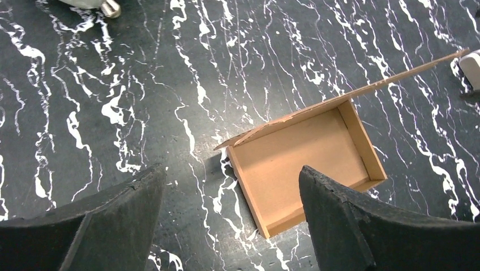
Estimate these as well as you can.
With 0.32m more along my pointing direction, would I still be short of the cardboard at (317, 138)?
No
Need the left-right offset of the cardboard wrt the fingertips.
0.13m right, approximately.
